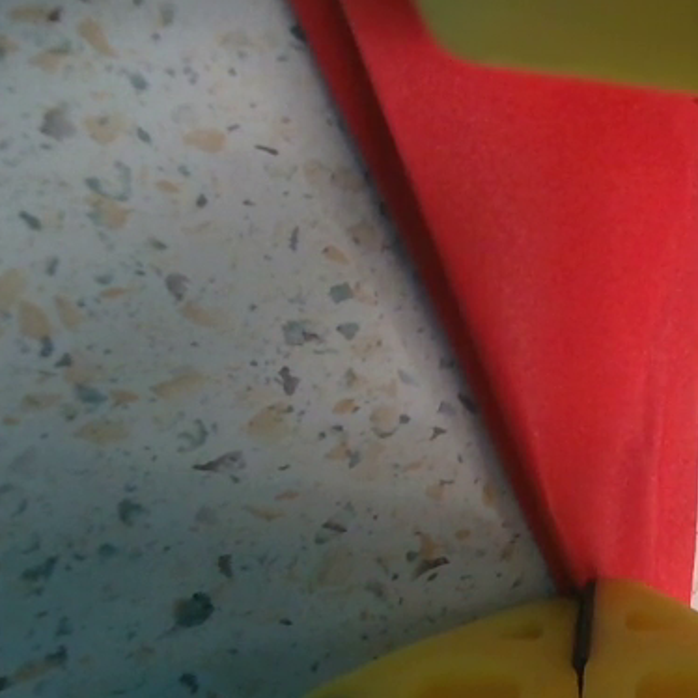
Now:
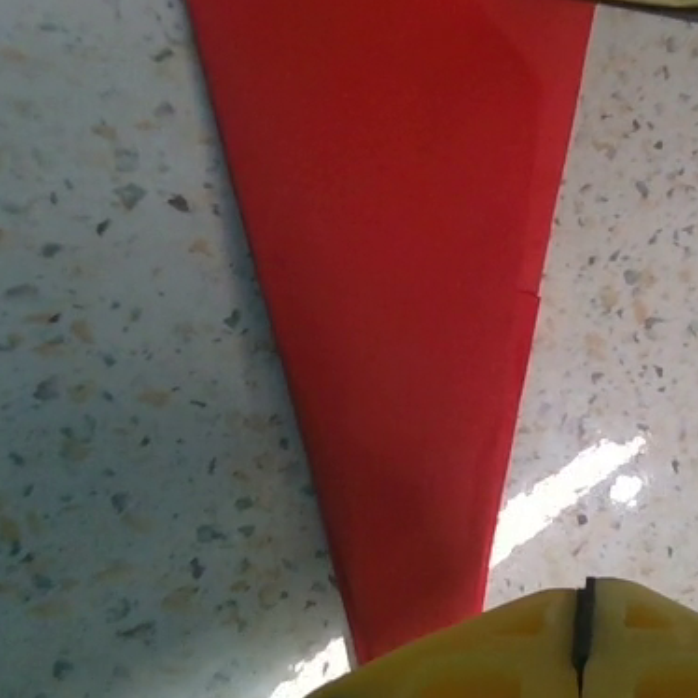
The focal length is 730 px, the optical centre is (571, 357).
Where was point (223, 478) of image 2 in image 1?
[310, 257]
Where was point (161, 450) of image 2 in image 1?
[224, 215]
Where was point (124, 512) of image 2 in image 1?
[184, 300]
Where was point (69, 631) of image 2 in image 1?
[133, 462]
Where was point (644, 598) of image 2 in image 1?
on the gripper
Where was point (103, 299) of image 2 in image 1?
out of view
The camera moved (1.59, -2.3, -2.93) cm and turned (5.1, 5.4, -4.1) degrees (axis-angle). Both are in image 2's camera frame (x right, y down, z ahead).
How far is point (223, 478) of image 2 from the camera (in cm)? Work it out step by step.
Same point in image 1: (310, 257)
Lens distortion: small
With the camera's turn undone = (310, 257) rotated by (-5.1, -5.4, 4.1) degrees = (238, 299)
Shift in y = 299 - 478 = -179 px
Pixels from centre = 299 - 357 = -58 px
Depth = (focal length × move down - pixels from centre × move ahead) / shift = (730 × (-2.3) - (-58) × (-2.93)) / (-179) = (-1679 - 169.94) / (-179) = -1848.94 / (-179) = 10.3 cm
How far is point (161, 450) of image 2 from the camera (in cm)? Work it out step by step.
Same point in image 1: (224, 215)
Lens distortion: small
With the camera's turn undone = (224, 215) rotated by (-5.1, -5.4, 4.1) degrees = (151, 248)
Shift in y = 248 - 450 = -202 px
Pixels from centre = 248 - 357 = -109 px
Depth = (focal length × move down - pixels from centre × move ahead) / shift = (730 × (-2.3) - (-109) × (-2.93)) / (-202) = (-1679 - 319.37) / (-202) = -1998.37 / (-202) = 9.9 cm
